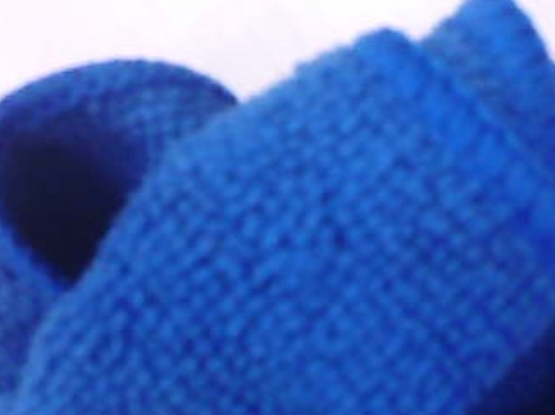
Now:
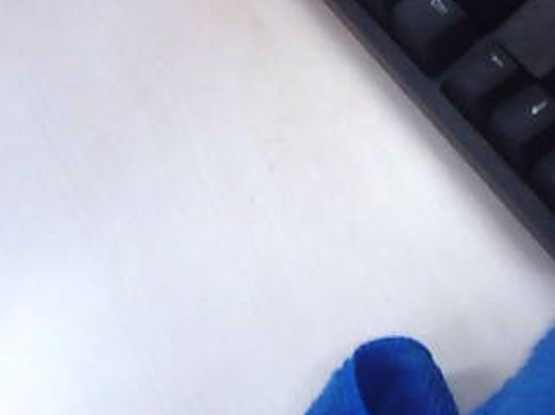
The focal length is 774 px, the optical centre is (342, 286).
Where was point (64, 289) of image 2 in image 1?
out of view
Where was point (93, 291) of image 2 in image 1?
out of view
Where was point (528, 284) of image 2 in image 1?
out of view
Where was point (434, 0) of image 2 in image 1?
out of view
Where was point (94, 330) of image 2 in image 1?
out of view
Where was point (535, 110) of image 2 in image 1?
out of view
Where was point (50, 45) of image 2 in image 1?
out of view
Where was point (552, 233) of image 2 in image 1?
out of view
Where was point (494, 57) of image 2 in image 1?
out of view
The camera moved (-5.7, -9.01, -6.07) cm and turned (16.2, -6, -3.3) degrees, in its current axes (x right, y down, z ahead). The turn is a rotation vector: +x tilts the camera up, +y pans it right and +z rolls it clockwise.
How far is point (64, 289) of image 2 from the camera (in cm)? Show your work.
Same point in image 1: out of view, so can't triangulate
Depth by eye ~ 26.3 cm
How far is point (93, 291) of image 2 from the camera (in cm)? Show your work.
Same point in image 1: out of view, so can't triangulate
Depth by eye ~ 25.9 cm
